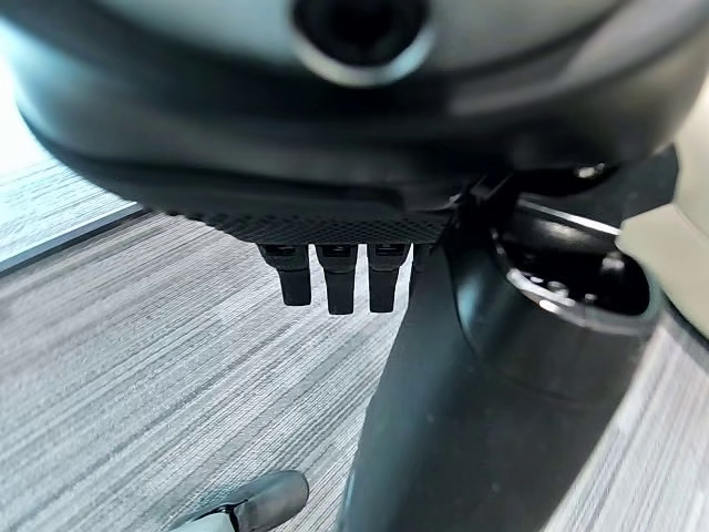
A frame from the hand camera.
Quick one: the surface at x=88, y=438 or the surface at x=88, y=194, which is farther out from the camera?
A) the surface at x=88, y=438
B) the surface at x=88, y=194
Answer: B
Is the surface at x=378, y=408 or the surface at x=504, y=235 the nearer one?
A) the surface at x=504, y=235
B) the surface at x=378, y=408
Answer: A
From the camera, how far is the surface at x=561, y=278?
A) 6 centimeters
B) 21 centimeters
C) 11 centimeters
Answer: A
Checking: how far is the surface at x=338, y=207 from my camera right now?
A) 15 centimeters
B) 7 centimeters
C) 33 centimeters
D) 71 centimeters
Answer: B
Is the surface at x=185, y=206 more than 4 centimeters from where the picture was taken?
A) No
B) Yes
Answer: B
